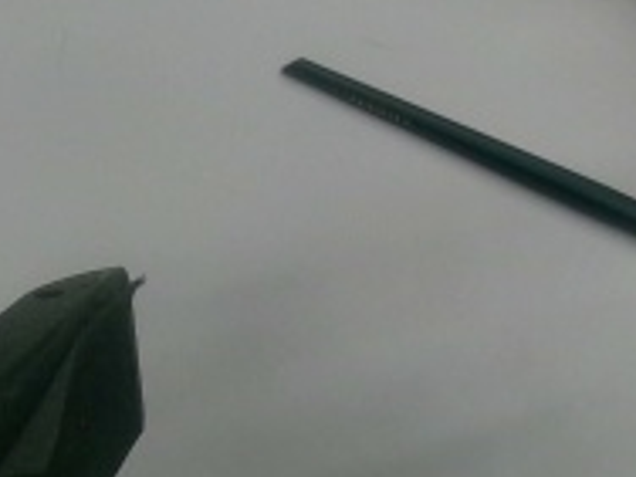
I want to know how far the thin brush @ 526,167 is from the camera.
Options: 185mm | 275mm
185mm
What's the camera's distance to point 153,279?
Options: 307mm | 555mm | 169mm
169mm
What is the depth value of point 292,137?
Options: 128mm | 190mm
190mm
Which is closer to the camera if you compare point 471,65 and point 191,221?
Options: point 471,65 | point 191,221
point 191,221
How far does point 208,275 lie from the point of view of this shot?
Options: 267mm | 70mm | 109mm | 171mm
171mm
